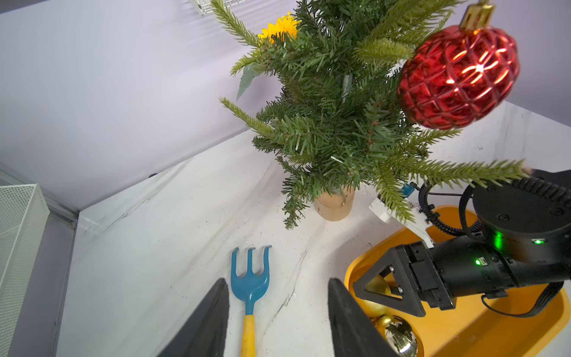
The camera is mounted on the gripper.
Q: How far would my fingertips travel in a straight line to get to the red lattice ornament? In metres, please. No need to be exact.
A: 0.15 metres
Q: Along the approach vector, what's the offset from the TCP to the yellow handle? In metres, please. No need to be exact.
A: 0.10 metres
Q: Before approaching the yellow handle, how far must I move horizontally and vertically to be lined up? In metres, please. No need to be exact.
A: left 0.05 metres, then down 0.25 metres
